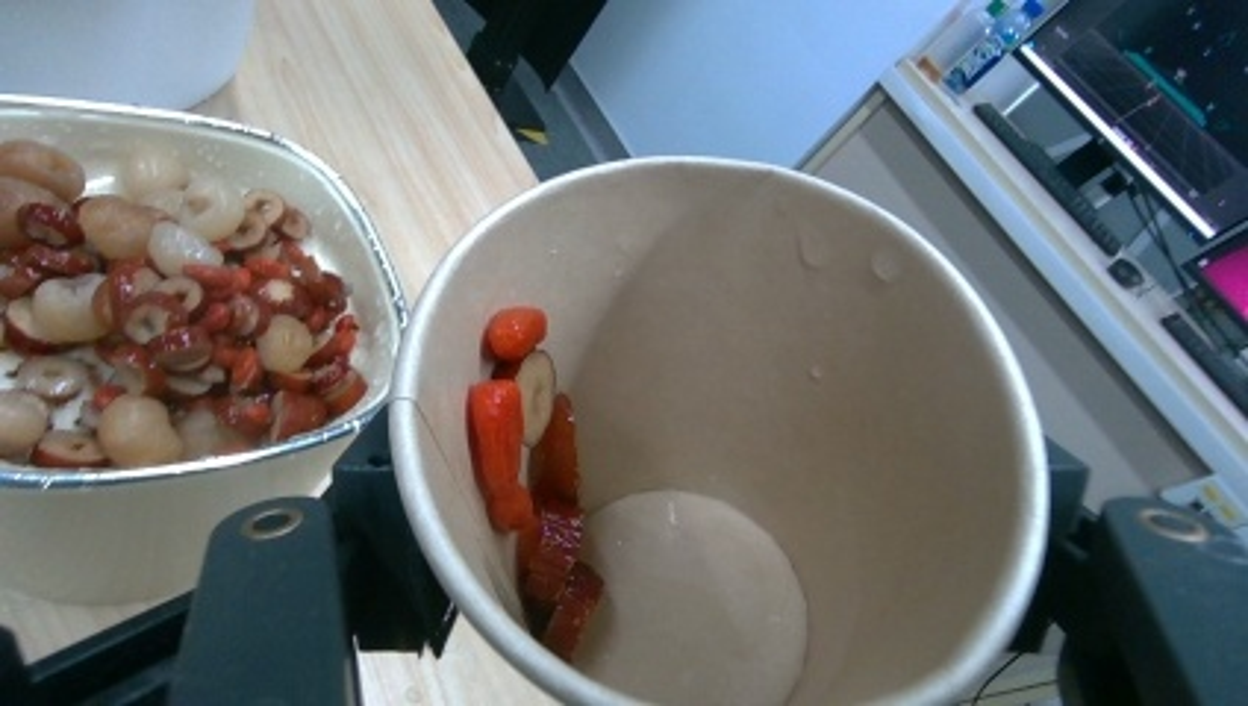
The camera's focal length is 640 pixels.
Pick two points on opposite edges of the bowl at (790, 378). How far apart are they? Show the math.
True span ≈ 7.2 cm
Edge pixels: (392, 429), (1037, 429)
Apparent span = 1037 - 392 = 645 px
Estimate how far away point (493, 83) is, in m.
1.694
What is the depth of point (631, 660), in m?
0.124
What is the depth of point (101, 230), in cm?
19.2
